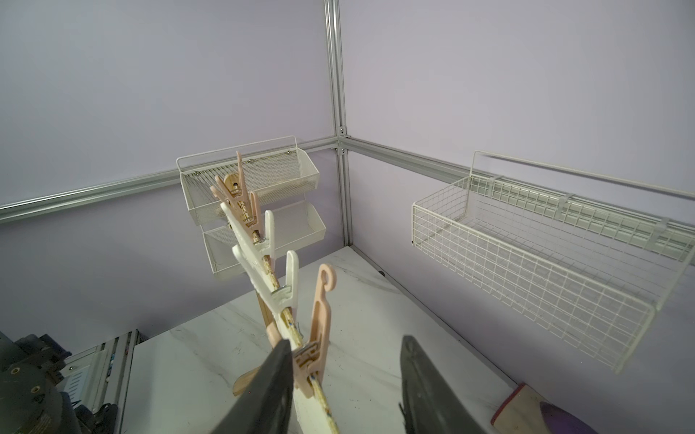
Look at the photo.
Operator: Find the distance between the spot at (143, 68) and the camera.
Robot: Roughly 0.539 m from the viewpoint.
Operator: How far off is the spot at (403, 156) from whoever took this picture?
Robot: About 0.600 m.
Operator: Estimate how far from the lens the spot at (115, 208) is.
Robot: The spot at (115, 208) sits about 0.588 m away.
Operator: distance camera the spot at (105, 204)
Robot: About 0.576 m from the camera.
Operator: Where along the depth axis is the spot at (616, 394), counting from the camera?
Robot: Roughly 0.383 m from the viewpoint.
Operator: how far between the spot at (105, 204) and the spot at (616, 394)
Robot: I get 1.050 m.
